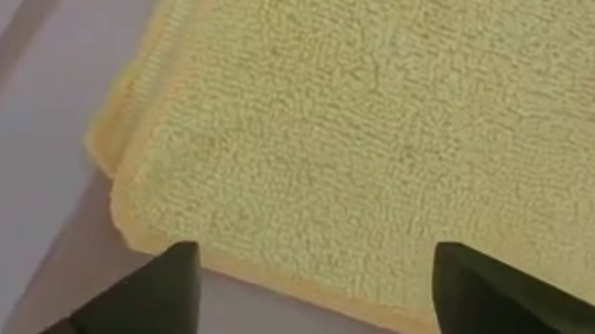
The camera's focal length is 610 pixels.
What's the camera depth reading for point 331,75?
approx. 172 mm
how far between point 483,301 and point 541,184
approx. 100 mm
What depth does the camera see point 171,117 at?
approx. 165 mm
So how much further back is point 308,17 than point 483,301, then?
approx. 85 mm
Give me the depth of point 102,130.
approx. 166 mm
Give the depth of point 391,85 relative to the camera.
approx. 174 mm
